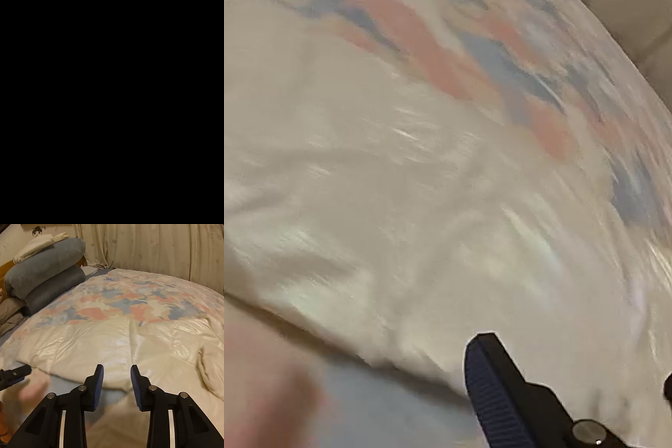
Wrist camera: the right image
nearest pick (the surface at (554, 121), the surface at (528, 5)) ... the surface at (554, 121)
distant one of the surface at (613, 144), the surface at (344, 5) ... the surface at (613, 144)
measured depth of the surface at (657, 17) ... 142.6 cm
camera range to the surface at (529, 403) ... 9.5 cm
